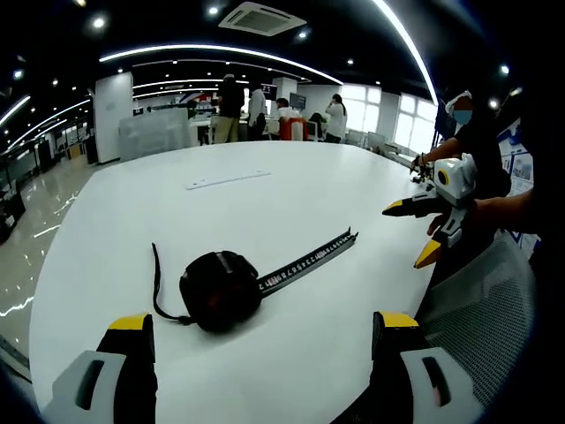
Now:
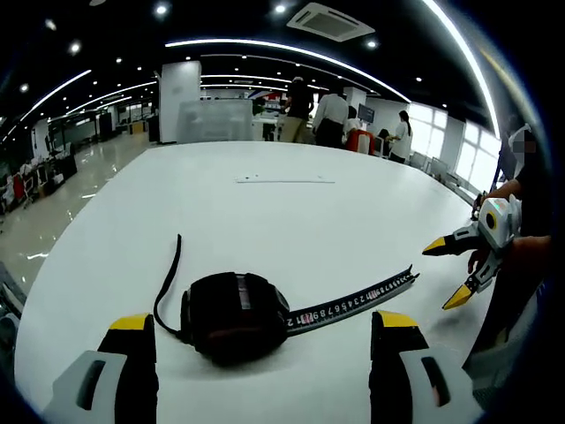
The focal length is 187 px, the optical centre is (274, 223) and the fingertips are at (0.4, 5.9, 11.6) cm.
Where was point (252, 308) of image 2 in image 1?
[234, 271]
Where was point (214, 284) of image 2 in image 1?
[203, 262]
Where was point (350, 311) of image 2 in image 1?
[304, 270]
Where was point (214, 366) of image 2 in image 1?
[211, 337]
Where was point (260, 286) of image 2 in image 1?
[234, 257]
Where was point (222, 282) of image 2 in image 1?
[208, 259]
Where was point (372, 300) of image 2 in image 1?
[320, 259]
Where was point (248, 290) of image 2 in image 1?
[227, 261]
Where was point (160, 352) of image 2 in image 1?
[158, 348]
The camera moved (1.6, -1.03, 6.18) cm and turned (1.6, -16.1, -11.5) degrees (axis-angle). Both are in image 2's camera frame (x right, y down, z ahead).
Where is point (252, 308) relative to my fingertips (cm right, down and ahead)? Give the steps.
Match in image 1: (234, 271)
Lens distortion: too large to triangulate
Depth by eye ≈ 11.3 cm
Right of the camera ≈ -1.4 cm
Down from the camera ≈ 5.6 cm
Offset = (right, down, depth) − fingertips = (-1.4, 5.6, 11.3) − (0.4, 5.9, 11.6) = (-1.8, -0.3, -0.3) cm
Would closing now pinch that exact spot? yes
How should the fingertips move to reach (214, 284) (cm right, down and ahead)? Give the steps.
Match in image 1: (203, 262)
Lens distortion: small
Corrected for the turn = (203, 262) rotated by (-1.6, 16.1, 11.5) degrees = (252, 256)
Disparity in x = 252 − 214 = 38 px
Pixels from centre = 252 − 274 = -22 px
Depth = (focal length × move right − pixels from centre × move ahead) ÷ disparity = (187 × 1.6 − (-22) × 6.18) ÷ 38 = (299.2 − (-135.96)) ÷ 38 = 435.16 ÷ 38 = 11.5 cm
Right of the camera ≈ -3.9 cm
Down from the camera ≈ 4.0 cm
Offset = (right, down, depth) − fingertips = (-3.9, 4.0, 11.5) − (0.4, 5.9, 11.6) = (-4.3, -1.9, -0.1) cm
Would closing now pinch that exact spot? no
